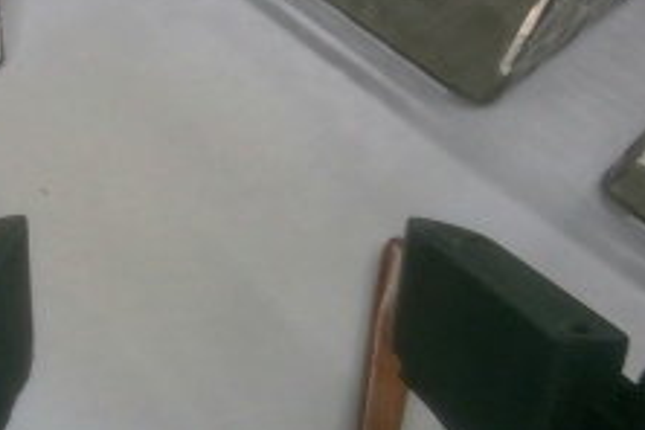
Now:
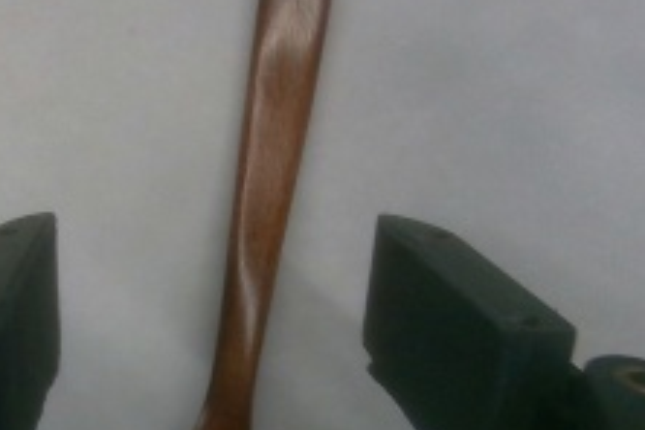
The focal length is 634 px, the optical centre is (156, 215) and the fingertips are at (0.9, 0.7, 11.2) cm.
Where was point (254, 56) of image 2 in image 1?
[374, 310]
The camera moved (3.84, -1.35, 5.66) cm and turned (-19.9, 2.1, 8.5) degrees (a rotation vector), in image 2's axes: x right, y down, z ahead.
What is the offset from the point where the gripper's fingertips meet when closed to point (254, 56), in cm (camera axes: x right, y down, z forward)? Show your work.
Same point in image 1: (374, 310)
Lens distortion: small
Without the rotation = (374, 310) rotated by (19.9, -2.1, -8.5) degrees = (347, 56)
Parallax in x = 347 - 254 = 93 px
Pixels from centre = 347 - 156 = 191 px
Depth = (focal length · move right - pixels from centre · move ahead) / parallax = (634 · 3.84 - 191 · 5.66) / 93 = (2434.56 - 1081.06) / 93 = 1353.5 / 93 = 14.6 cm
Right of the camera = (x - centre x) · depth / focal length = (254 - 156) · 14.6 / 634 = 2.3 cm
Down from the camera = (y - centre y) · depth / focal length = (56 - 215) · 14.6 / 634 = -3.7 cm
From the fingertips = (right, down, depth) - fingertips = (2.3, -3.7, 14.6) - (0.9, 0.7, 11.2) = (1.4, -4.4, 3.4) cm
Would the fingertips close on that exact spot? no
